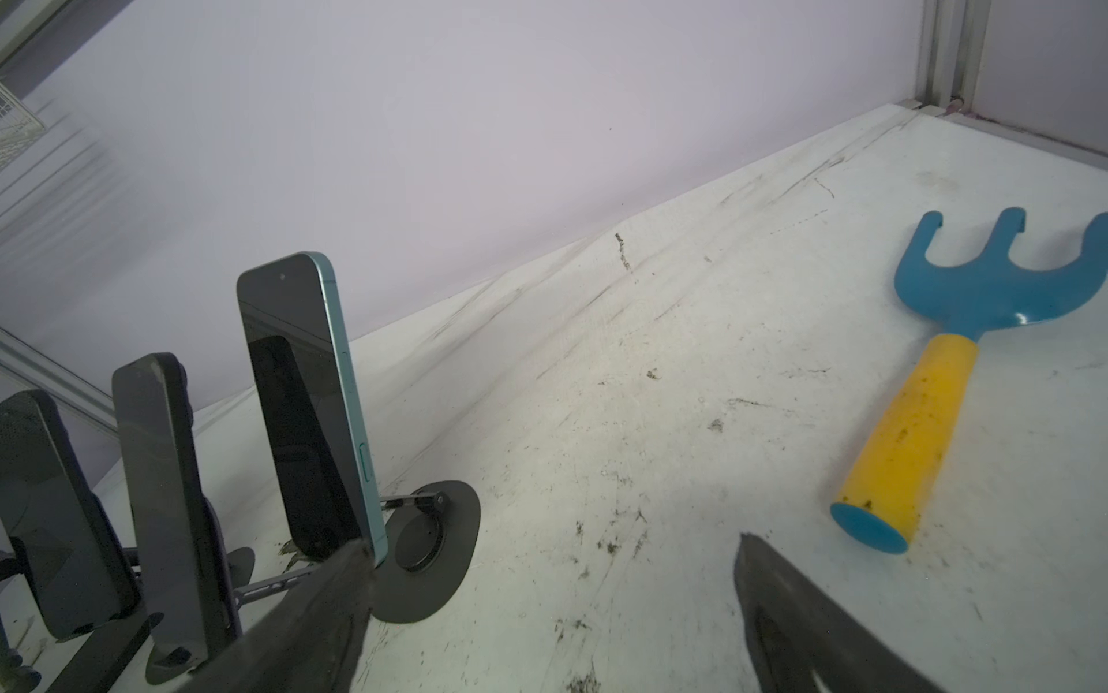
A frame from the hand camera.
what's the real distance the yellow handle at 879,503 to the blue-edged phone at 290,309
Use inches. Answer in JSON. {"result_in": 10.4}
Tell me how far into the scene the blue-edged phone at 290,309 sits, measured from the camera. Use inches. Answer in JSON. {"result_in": 7.4}
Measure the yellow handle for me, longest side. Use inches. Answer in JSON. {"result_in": 4.1}
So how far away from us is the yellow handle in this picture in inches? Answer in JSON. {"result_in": 5.8}
